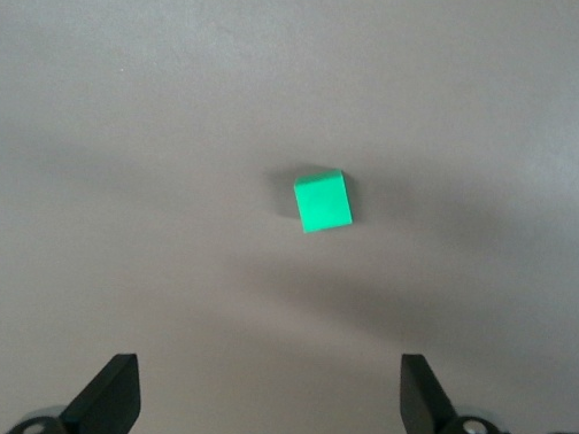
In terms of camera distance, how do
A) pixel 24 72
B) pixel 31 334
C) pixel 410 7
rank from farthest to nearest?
pixel 31 334, pixel 24 72, pixel 410 7

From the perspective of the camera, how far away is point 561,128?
12.22 inches

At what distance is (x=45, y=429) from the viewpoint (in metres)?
0.105

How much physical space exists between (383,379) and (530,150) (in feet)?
0.707

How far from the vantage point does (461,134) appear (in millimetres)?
318

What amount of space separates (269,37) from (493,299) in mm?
262

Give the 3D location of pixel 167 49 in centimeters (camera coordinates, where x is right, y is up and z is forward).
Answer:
(-8.8, 12.1, 32.2)

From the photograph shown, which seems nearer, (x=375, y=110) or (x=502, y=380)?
(x=375, y=110)

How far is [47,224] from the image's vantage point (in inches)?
14.38

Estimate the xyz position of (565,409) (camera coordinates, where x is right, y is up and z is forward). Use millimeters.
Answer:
(232, -161, 366)

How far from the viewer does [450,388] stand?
1.214 feet

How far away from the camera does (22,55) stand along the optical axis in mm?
333

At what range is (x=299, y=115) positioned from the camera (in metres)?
0.325

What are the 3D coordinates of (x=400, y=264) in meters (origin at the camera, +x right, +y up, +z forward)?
(0.087, -0.037, 0.347)

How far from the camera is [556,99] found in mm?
306

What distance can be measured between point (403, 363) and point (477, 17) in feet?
0.838

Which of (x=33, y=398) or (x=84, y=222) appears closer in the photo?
(x=84, y=222)

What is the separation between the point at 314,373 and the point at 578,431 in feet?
0.752

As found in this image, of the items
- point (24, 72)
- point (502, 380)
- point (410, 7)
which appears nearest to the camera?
point (410, 7)

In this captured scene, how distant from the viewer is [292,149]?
1.089 feet

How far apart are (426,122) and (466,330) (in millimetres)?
170

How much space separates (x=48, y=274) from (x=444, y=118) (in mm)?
341

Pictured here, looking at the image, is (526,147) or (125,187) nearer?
(526,147)
